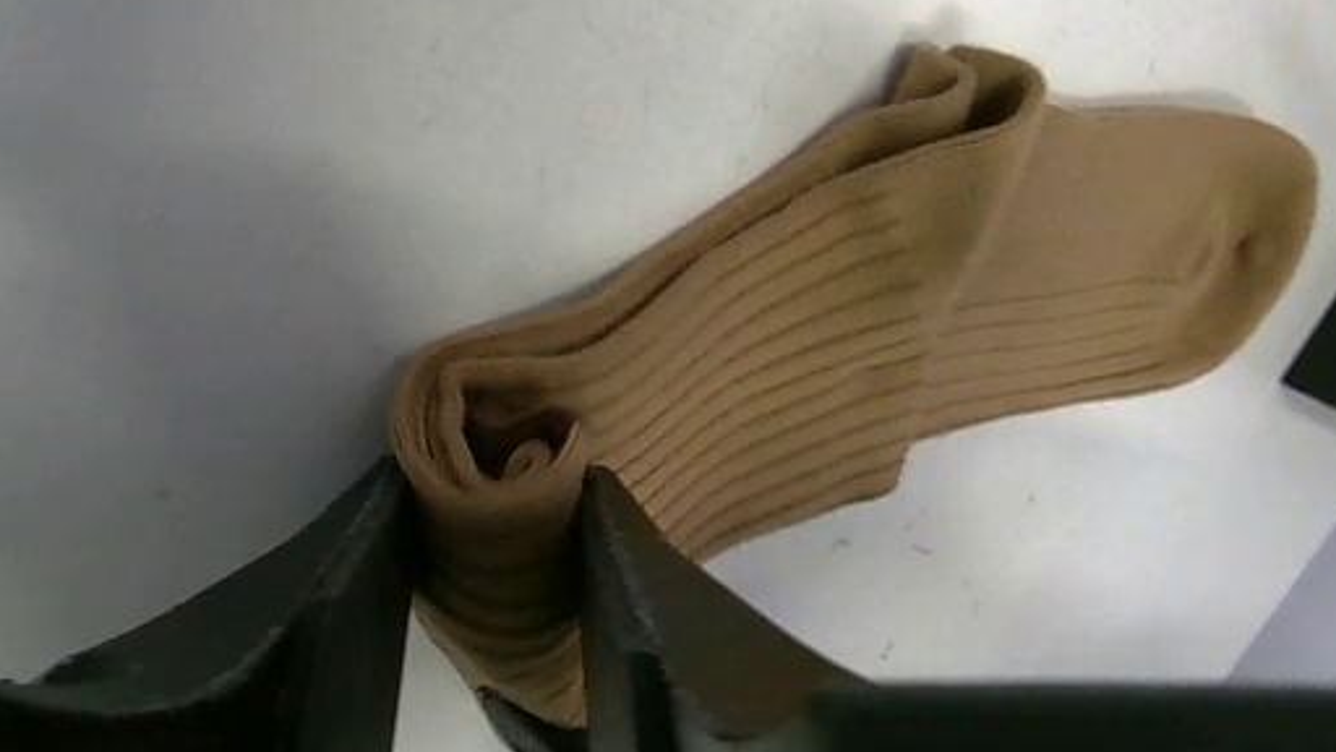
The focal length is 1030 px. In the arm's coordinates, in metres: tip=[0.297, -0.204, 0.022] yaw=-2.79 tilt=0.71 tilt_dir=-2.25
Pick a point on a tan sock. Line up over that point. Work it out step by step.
Tan sock: at (977, 251)
Spot straight below the gripper: (495, 483)
Gap right in the image: about 0.096 m
Gap up in the image: about 0.016 m
Image right, in the arm's axes = (cos(yaw), sin(yaw)) = (cos(-2.79), sin(-2.79)) = (-0.939, -0.344)
Image up, in the arm's axes = (-sin(yaw), cos(yaw)) = (0.344, -0.939)
Move = gap right * image right + gap up * image up = 0.096 * (-0.939, -0.344) + 0.016 * (0.344, -0.939) = (-0.085, -0.048) m
Goal = tip + move = (0.297, -0.204) + (-0.085, -0.048) = (0.212, -0.252) m
Length of the move = sqrt((-0.085)^2 + (-0.048)^2) = 0.098 m
Lined up before the move (within 0.02 m)? 0.098 >= 0.02, so no
